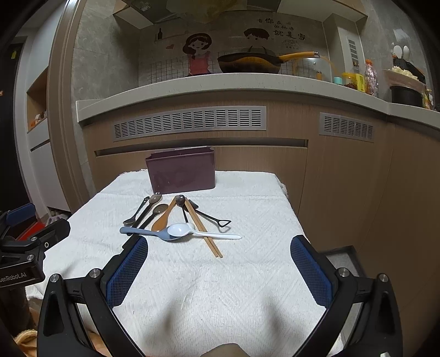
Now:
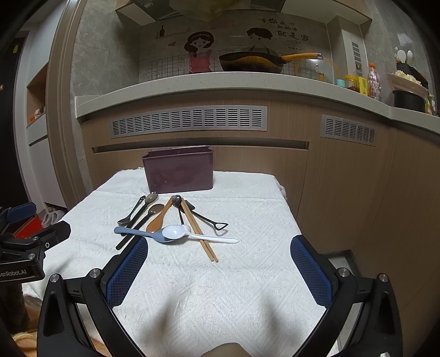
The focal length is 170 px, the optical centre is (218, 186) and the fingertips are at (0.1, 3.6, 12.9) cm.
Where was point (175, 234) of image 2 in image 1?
[180, 231]
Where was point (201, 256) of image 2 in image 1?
[206, 253]
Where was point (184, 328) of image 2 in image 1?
[191, 322]
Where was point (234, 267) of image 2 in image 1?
[238, 262]
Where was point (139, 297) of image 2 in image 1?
[146, 294]
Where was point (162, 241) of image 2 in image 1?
[167, 239]
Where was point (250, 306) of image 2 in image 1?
[254, 299]
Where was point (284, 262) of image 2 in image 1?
[286, 257]
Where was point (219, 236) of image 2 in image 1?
[222, 233]
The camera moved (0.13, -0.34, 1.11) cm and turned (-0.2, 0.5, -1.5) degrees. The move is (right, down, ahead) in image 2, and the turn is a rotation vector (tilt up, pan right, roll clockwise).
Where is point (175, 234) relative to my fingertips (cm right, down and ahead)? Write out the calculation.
Same point in image 1: (180, 231)
Lens distortion: small
With the camera's turn undone = (180, 231) rotated by (0.2, -0.5, 1.5) degrees = (177, 229)
Shift in y = 229 - 234 = -5 px, too small to triangulate
Estimated depth ≈ 26.7 cm
Right of the camera ≈ -7.1 cm
Down from the camera ≈ 7.9 cm
Offset = (right, down, depth) - fingertips = (-7.1, 7.9, 26.7) - (0.1, 3.6, 12.9) = (-7.2, 4.3, 13.8) cm
Would the fingertips close on that exact spot? no
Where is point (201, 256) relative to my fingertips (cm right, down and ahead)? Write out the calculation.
Same point in image 1: (206, 253)
Lens distortion: small
With the camera's turn undone = (206, 253) rotated by (0.2, -0.5, 1.5) degrees = (203, 252)
Shift in y = 252 - 256 = -4 px, too small to triangulate
Estimated depth ≈ 24.7 cm
Right of the camera ≈ -2.6 cm
Down from the camera ≈ 11.0 cm
Offset = (right, down, depth) - fingertips = (-2.6, 11.0, 24.7) - (0.1, 3.6, 12.9) = (-2.7, 7.4, 11.8) cm
Would the fingertips close on that exact spot? no
